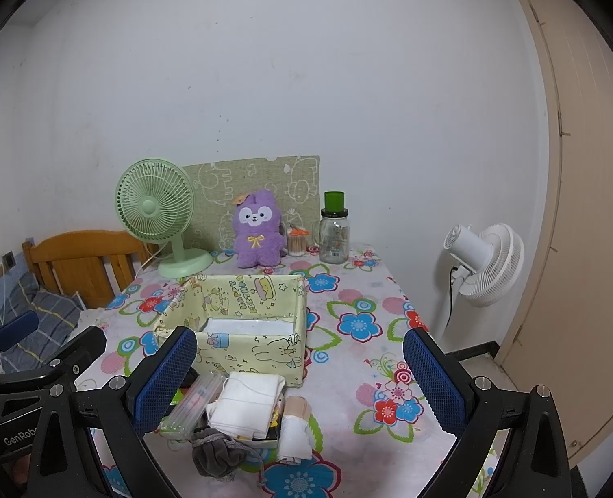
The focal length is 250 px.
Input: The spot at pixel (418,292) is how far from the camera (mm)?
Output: ~903 mm
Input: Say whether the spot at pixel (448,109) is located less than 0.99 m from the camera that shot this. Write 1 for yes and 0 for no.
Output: 1
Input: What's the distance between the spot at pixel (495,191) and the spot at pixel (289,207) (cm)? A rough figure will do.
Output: ~81 cm
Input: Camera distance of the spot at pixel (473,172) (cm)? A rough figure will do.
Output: ~74 cm
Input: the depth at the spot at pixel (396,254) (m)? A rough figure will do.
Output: ~0.84 m
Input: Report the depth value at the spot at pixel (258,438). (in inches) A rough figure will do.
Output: ~8 in
